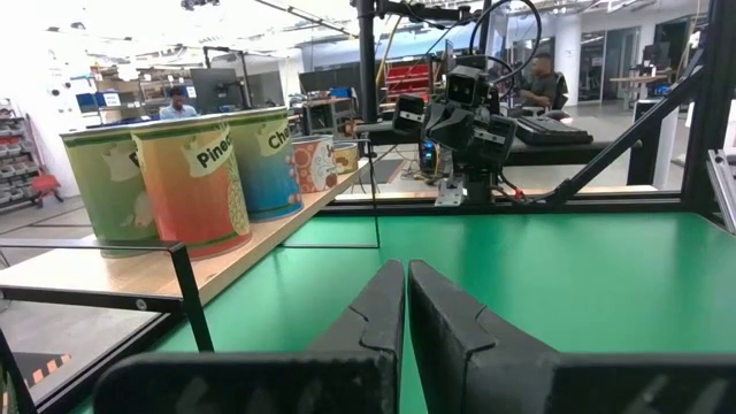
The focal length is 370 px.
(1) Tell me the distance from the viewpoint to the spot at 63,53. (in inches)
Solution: About 186.2 inches.
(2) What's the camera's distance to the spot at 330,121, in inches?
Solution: I'd say 212.7 inches.
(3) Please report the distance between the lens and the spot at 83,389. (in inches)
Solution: Close to 14.6 inches.
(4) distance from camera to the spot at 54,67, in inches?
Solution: The spot at 54,67 sits about 185.4 inches away.
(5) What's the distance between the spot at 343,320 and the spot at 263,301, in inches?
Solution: roughly 18.3 inches
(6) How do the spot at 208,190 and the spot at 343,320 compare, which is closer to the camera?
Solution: the spot at 343,320
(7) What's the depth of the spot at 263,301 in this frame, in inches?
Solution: Roughly 19.6 inches.
